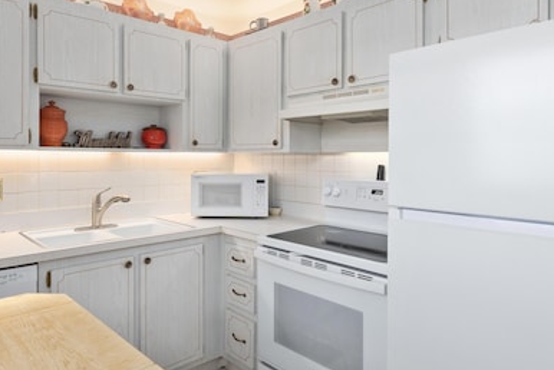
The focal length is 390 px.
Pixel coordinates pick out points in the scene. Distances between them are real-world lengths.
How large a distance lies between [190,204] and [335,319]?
4.95 feet

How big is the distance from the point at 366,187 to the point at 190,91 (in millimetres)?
1297

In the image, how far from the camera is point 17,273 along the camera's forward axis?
166 centimetres

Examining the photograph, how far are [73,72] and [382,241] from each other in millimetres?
1849

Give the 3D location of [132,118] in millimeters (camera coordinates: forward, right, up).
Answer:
(2616, -1005, 467)

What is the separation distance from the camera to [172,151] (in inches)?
100

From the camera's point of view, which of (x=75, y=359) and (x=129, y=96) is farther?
(x=129, y=96)

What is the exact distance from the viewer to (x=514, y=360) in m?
1.16

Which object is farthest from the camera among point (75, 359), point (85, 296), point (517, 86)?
point (85, 296)

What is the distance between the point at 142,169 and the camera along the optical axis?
267 cm

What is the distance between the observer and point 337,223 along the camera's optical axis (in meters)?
2.33

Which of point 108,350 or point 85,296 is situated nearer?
point 108,350

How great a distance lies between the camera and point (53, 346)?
30.4 inches

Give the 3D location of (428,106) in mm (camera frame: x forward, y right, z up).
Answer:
(1272, 477, 255)

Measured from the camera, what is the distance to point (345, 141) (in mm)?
2445

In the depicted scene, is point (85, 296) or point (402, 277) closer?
point (402, 277)

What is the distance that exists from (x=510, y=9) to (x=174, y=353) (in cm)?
232

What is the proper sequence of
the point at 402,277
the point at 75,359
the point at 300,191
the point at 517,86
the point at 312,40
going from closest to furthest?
the point at 75,359
the point at 517,86
the point at 402,277
the point at 312,40
the point at 300,191

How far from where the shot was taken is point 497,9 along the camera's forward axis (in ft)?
5.25

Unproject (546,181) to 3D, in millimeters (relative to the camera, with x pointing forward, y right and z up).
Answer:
(1068, 687, 15)

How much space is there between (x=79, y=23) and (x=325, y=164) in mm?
1691

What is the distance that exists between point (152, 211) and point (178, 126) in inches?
24.7

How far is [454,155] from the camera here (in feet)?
4.02
